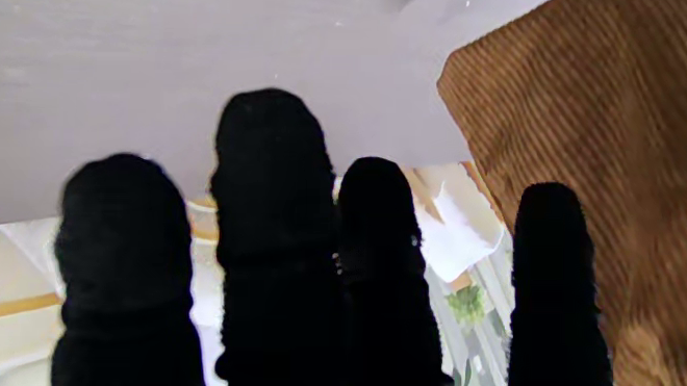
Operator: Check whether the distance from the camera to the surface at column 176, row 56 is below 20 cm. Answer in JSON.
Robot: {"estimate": false}
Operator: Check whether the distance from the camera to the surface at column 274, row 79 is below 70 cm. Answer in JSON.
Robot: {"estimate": true}
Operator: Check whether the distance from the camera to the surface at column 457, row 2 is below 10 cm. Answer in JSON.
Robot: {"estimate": false}
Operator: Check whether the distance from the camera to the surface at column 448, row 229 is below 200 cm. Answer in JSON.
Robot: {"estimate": true}
